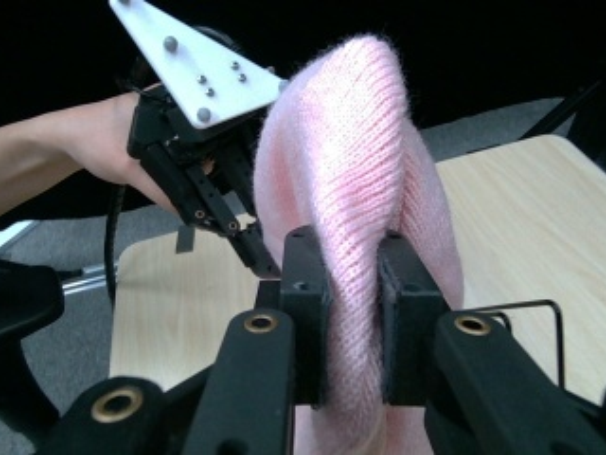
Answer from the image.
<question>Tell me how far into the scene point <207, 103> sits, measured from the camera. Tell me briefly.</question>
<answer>It's 7.7 in away.</answer>
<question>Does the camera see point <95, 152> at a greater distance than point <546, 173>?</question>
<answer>No.</answer>
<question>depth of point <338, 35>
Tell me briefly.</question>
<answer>Approximately 40.1 in.</answer>
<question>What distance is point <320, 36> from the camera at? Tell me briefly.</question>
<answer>Roughly 39.7 in from the viewpoint.</answer>
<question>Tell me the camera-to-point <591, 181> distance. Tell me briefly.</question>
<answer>Maybe 19.0 in.</answer>
